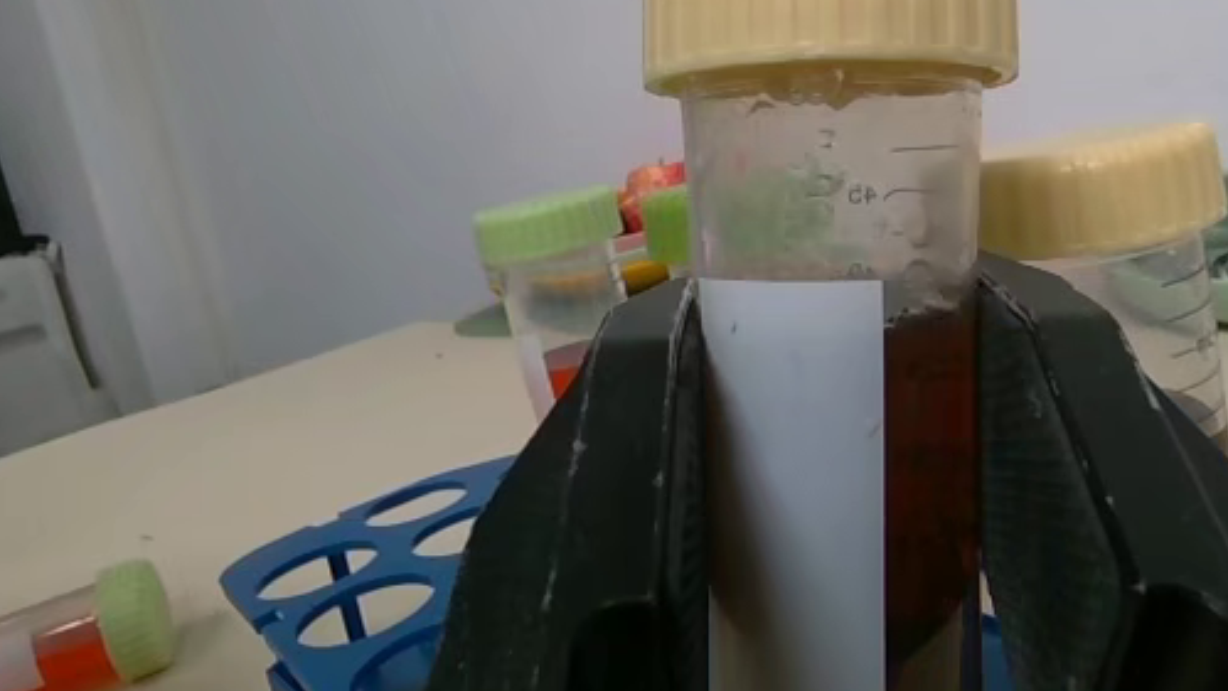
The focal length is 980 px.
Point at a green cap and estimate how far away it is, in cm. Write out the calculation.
Location: (545, 227)
Opposite edges: (479, 242), (618, 211)
Size in pixels = sqrt((618 - 479)**2 + (242 - 211)**2) = 142 px
True size ~ 3.4 cm
Depth = focal length * true size / size in pixels = 980 * 3.4 / 142 = 23.5 cm
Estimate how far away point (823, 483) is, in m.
0.075
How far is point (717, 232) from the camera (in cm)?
8.0
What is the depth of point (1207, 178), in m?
0.116
